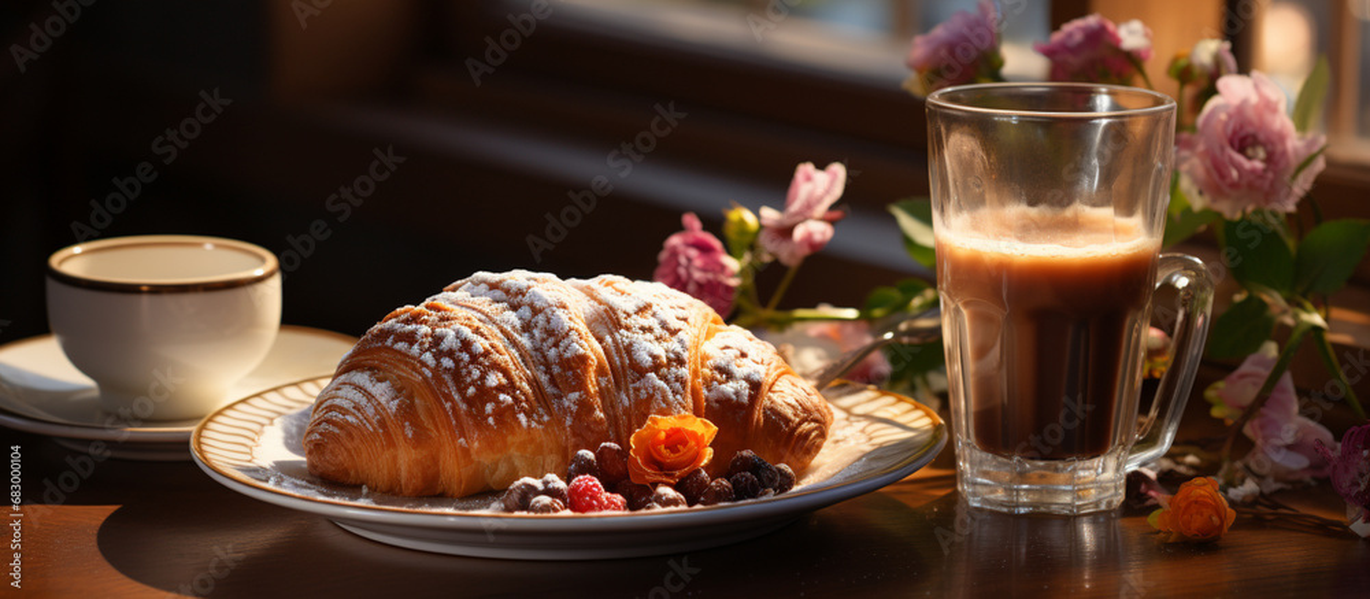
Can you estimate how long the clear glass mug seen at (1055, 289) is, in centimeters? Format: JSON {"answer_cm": 13.5}
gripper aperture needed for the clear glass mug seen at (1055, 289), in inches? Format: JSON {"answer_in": 3.4}
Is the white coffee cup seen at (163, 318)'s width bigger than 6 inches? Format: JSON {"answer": false}
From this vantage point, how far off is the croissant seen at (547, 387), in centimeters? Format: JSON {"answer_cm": 67.2}
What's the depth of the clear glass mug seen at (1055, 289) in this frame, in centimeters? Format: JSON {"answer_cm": 67.5}
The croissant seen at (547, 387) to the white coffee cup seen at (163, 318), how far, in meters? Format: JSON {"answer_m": 0.163}
